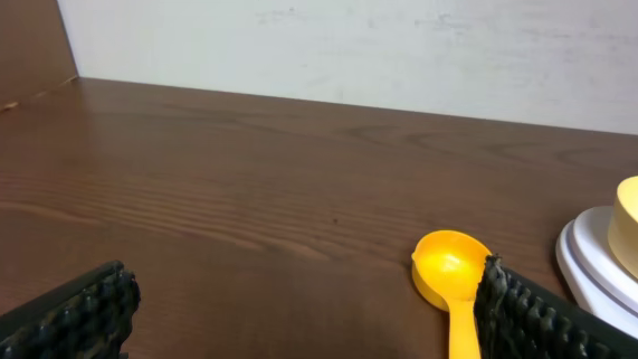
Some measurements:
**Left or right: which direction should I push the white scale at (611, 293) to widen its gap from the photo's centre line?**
Right

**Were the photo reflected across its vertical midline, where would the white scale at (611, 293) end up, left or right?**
Left

